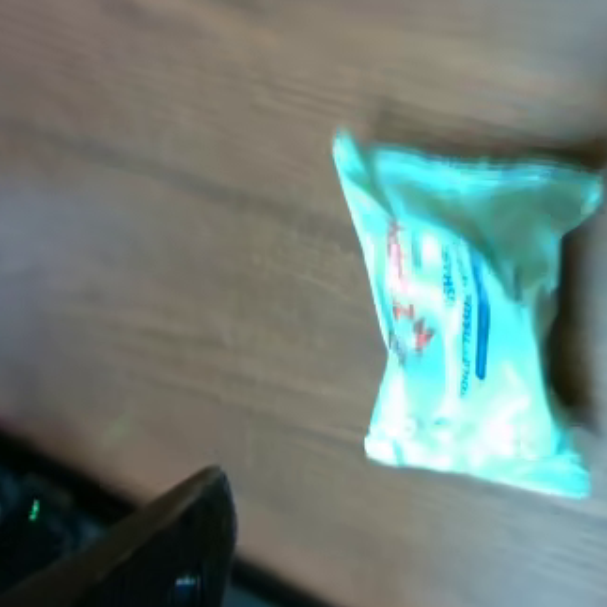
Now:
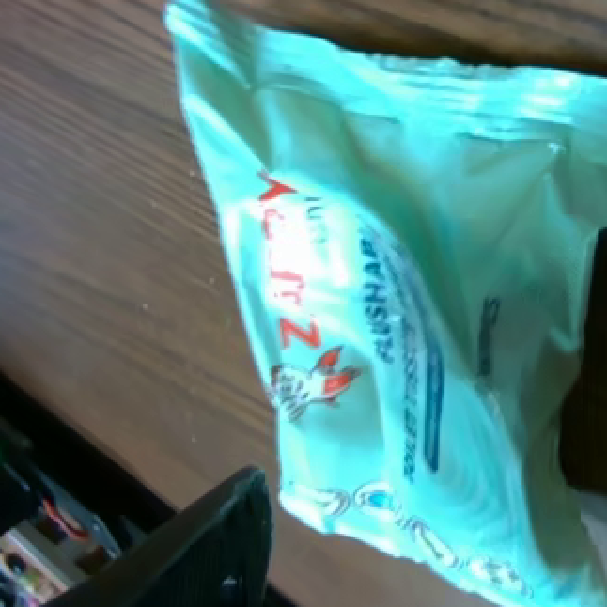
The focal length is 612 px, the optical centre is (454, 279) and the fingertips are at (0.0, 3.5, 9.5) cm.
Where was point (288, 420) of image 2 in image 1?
[397, 362]
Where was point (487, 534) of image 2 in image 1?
[516, 412]
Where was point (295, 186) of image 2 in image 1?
[406, 226]
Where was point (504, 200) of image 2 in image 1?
[515, 222]
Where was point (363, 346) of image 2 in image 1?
[438, 313]
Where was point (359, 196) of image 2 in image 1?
[442, 226]
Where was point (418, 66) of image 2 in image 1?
[470, 166]
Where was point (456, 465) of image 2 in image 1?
[497, 368]
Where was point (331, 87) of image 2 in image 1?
[422, 176]
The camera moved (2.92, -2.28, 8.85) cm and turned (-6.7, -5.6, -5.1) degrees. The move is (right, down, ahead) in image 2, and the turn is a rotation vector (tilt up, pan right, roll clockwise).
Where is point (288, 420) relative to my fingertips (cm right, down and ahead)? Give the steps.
In image 1: (397, 362)
Lens distortion: small
With the camera's turn undone = (397, 362) rotated by (6.7, 5.6, 5.1) degrees = (453, 287)
Shift in x = 453 - 288 = 165 px
Pixels from centre = 453 - 454 = -1 px
Depth = (focal length * move right - pixels from centre * move ahead) / shift = (612 * 2.92 - (-1) * 8.85) / 165 = (1787.04 - (-8.85)) / 165 = 1795.89 / 165 = 10.9 cm
Right of the camera = (x - centre x) * depth / focal length = (288 - 454) * 10.9 / 612 = -3.0 cm
Down from the camera = (y - centre y) * depth / focal length = (420 - 279) * 10.9 / 612 = 2.5 cm
Offset = (right, down, depth) - fingertips = (-3.0, 2.5, 10.9) - (0.0, 3.5, 9.5) = (-3.0, -1.0, 1.4) cm
Between the fingers? no
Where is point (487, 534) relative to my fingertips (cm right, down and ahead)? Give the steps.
In image 1: (516, 412)
Lens distortion: small
With the camera's turn undone = (516, 412) rotated by (6.7, 5.6, 5.1) degrees = (567, 348)
Shift in y = 348 - 534 = -186 px
Pixels from centre = 348 - 279 = 69 px
Depth = (focal length * move down - pixels from centre * move ahead) / shift = (612 * (-2.28) - 69 * 8.85) / (-186) = (-1395.36 - 610.65) / (-186) = -2006.01 / (-186) = 10.8 cm
Right of the camera = (x - centre x) * depth / focal length = (487 - 454) * 10.8 / 612 = 0.6 cm
Down from the camera = (y - centre y) * depth / focal length = (534 - 279) * 10.8 / 612 = 4.5 cm
Offset = (right, down, depth) - fingertips = (0.6, 4.5, 10.8) - (0.0, 3.5, 9.5) = (0.6, 1.0, 1.3) cm
Between the fingers? maybe
